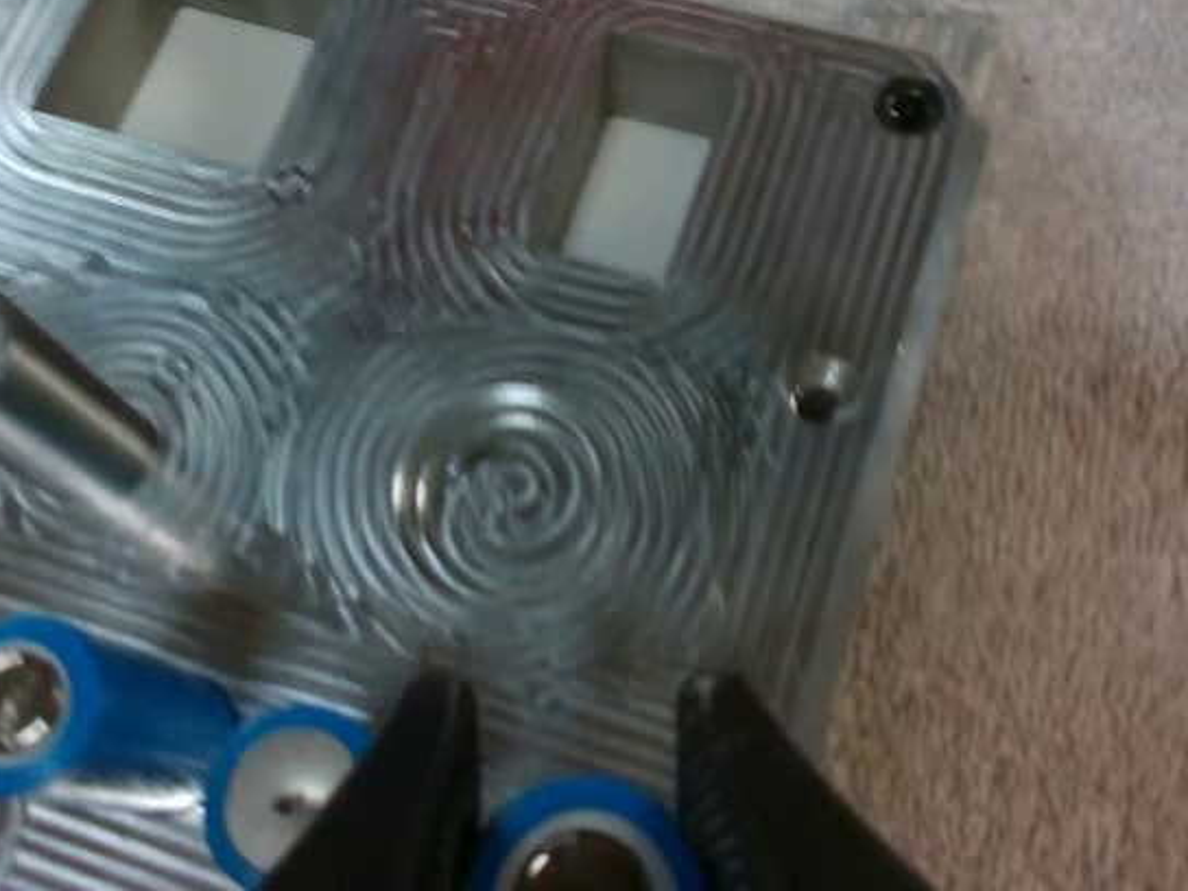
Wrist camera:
Between the blue cylinder at (x=40, y=704) and the black screw at (x=909, y=105), the object deeper in the scene is the black screw.
The span of the black screw at (x=909, y=105) from edge to edge is 10 millimeters.
